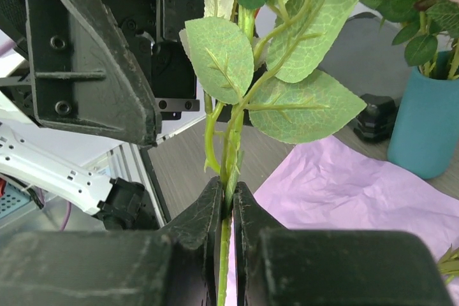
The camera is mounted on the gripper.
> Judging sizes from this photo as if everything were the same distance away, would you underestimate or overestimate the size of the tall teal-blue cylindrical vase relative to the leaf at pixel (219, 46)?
underestimate
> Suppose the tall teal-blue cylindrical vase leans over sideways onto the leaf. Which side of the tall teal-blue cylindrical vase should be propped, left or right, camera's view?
left
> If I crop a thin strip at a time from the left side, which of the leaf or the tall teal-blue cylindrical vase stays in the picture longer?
the tall teal-blue cylindrical vase
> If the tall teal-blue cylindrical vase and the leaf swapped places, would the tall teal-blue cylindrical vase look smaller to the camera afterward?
no
